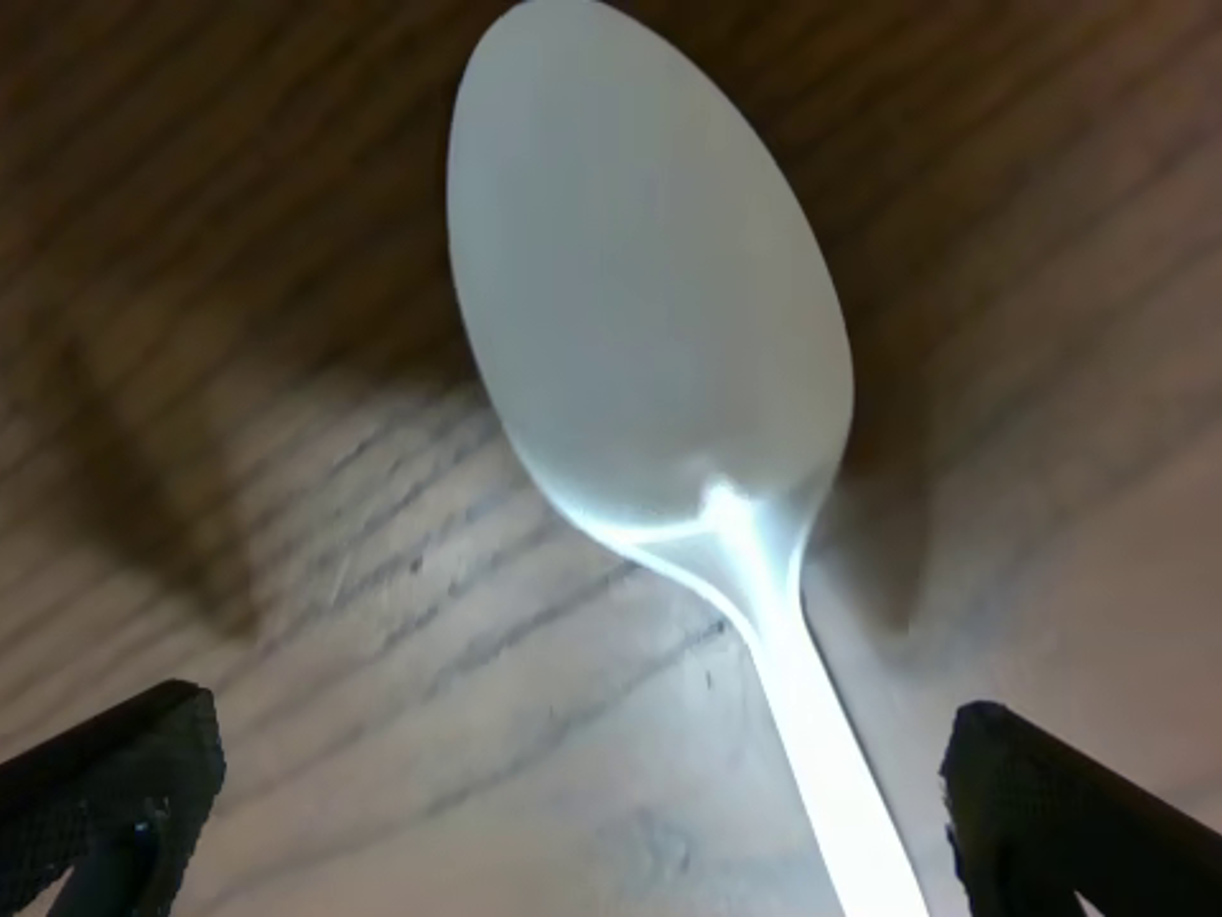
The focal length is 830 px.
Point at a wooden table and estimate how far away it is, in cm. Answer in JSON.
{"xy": [49, 281], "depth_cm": 8.6}
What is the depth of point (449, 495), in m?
0.097
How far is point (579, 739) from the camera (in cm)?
11.3
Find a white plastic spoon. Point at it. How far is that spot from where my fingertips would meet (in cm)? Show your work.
Where the fingertips would meet: at (573, 758), depth ≈ 9.5 cm
White plastic spoon: at (645, 332), depth ≈ 8.4 cm
Forward = object depth - fingertip depth = 8.4 - 9.5 = -1.1 cm
Right of the fingertips ≈ 0.7 cm
Down from the fingertips ≈ -4.7 cm
Straight-line distance = √(forward² + right² + down²) = √((-1.1)² + 0.7² + (-4.7)²) = 4.9 cm
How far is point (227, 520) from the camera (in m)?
0.098
